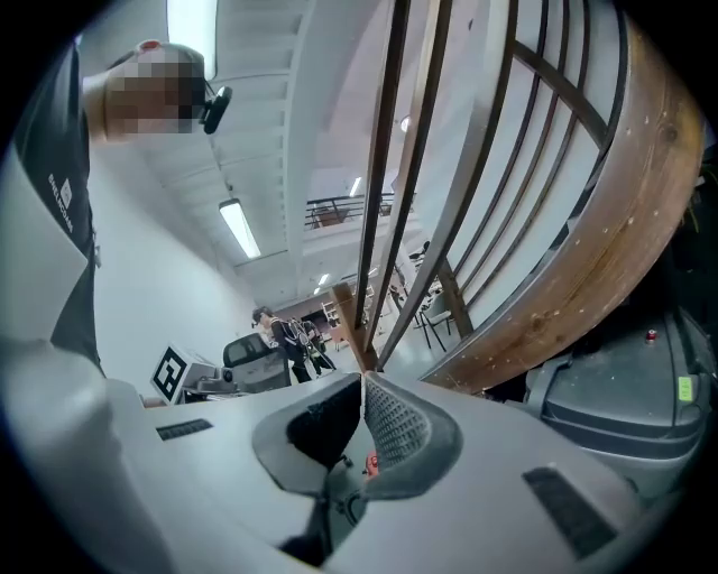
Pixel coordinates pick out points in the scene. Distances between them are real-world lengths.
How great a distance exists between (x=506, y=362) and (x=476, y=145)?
649 mm

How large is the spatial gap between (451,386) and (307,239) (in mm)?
3477

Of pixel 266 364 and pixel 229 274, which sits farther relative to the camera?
pixel 229 274

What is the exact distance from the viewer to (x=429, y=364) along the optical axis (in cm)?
205.9

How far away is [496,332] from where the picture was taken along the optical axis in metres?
0.462

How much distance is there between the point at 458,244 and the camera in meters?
1.887

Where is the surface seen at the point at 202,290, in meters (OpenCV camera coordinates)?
(-1.730, 0.049, 1.462)

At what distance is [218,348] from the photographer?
144.5cm

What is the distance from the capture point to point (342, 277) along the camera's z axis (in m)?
5.167

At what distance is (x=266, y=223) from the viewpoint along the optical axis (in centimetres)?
221.4

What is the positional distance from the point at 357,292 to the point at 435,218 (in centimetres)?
170.3

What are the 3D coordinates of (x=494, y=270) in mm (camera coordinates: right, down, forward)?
(1457, -171, 1554)

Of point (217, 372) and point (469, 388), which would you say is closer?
point (217, 372)

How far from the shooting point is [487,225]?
148.0 centimetres

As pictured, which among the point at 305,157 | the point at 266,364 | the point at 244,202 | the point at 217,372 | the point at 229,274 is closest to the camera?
the point at 217,372

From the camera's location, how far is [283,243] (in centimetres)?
295.4

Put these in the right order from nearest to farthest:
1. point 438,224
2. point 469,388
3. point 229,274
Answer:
point 438,224 < point 469,388 < point 229,274

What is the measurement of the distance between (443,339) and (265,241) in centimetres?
343.7

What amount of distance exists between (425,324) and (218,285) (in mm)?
3023

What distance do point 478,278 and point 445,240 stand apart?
5.777 feet

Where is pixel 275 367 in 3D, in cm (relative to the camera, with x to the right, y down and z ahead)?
(-61.0, 58.3, 108.0)

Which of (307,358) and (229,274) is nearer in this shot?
(307,358)

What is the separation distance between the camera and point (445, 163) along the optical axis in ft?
5.337
